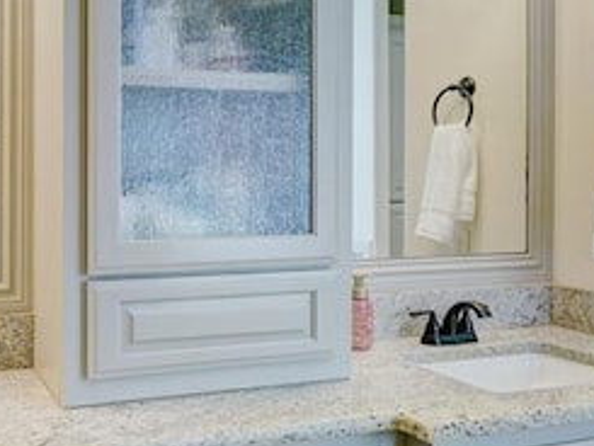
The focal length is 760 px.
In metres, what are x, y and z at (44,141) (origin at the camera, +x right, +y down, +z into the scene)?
(-0.52, -0.17, 1.50)

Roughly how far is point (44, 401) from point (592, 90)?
1734 mm

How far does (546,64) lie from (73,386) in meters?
1.74

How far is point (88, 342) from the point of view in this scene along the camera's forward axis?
1.40 metres

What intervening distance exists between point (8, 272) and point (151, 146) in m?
0.48

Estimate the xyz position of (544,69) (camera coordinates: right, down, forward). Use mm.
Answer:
(699, -457, 2455)

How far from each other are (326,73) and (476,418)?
0.73m

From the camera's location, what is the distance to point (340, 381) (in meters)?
1.71

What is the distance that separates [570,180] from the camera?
7.98 ft

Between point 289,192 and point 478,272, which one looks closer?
point 289,192

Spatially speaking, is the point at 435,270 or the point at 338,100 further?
the point at 435,270

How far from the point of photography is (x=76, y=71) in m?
1.38

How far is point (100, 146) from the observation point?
139 cm

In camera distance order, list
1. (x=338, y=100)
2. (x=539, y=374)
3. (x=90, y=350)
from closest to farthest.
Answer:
(x=90, y=350) → (x=338, y=100) → (x=539, y=374)

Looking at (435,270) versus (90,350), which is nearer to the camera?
(90,350)

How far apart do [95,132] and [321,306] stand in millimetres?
610

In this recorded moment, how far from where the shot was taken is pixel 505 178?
243cm

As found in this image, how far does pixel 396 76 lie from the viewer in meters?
2.20

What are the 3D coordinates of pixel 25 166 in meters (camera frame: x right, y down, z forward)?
(-0.61, -0.13, 1.64)

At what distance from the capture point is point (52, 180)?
4.76 ft

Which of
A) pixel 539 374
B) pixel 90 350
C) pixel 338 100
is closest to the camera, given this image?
pixel 90 350

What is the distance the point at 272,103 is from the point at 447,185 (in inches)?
33.6

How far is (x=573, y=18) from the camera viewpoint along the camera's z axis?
2.40 metres
